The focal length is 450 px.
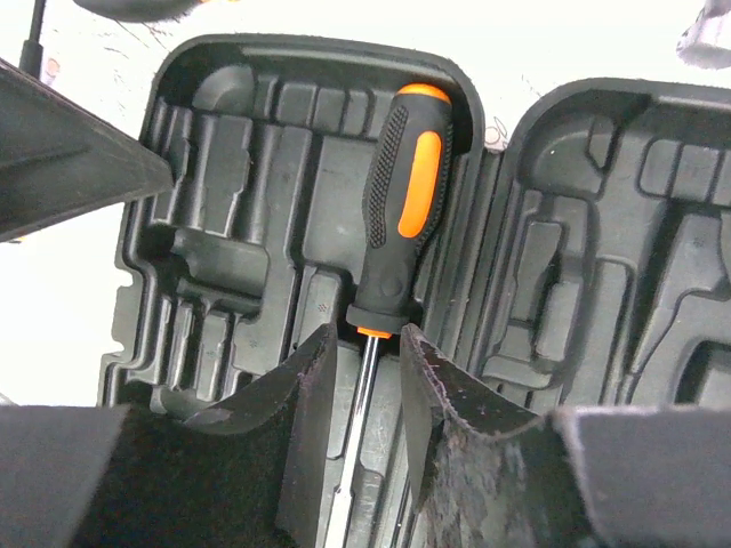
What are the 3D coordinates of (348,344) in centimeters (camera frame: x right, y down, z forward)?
(-0.9, 2.7, 18.6)

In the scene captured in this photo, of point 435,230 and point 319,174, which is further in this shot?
point 319,174

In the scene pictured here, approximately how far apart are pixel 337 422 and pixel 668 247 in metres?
0.145

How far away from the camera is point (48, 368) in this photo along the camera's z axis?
255 mm

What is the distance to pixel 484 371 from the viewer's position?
175mm

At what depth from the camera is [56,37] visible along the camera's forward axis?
23.8 centimetres

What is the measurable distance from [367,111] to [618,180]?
106 millimetres

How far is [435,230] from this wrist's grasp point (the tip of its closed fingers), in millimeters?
50

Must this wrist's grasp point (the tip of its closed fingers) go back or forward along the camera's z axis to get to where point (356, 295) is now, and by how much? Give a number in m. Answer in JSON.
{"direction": "forward", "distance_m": 0.032}

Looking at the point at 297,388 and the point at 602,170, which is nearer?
the point at 297,388

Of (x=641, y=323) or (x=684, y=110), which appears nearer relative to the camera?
(x=684, y=110)

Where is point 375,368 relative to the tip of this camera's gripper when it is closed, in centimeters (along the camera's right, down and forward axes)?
(0.3, 1.7, 3.2)

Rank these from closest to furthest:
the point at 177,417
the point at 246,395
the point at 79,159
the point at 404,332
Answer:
the point at 246,395 → the point at 404,332 → the point at 79,159 → the point at 177,417

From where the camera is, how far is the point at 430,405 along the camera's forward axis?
0.081 meters

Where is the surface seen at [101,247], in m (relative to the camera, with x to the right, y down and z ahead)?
(-0.146, -0.017, 0.241)

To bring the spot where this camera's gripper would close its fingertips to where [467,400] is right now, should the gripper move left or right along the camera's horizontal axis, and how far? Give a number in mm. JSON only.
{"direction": "right", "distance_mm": 19}

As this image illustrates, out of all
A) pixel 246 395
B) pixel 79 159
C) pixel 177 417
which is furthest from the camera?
pixel 177 417

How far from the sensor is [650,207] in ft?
0.554

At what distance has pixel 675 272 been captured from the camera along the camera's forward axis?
162mm

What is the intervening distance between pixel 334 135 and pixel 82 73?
151 mm

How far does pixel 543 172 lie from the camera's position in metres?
0.181

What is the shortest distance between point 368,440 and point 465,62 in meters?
0.165

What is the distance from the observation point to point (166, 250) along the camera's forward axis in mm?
209

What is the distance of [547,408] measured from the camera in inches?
6.99

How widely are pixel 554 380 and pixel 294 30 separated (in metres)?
0.193

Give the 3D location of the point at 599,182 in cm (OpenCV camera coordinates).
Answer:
(9.1, -3.9, 17.6)

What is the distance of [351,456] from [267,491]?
13.5 cm
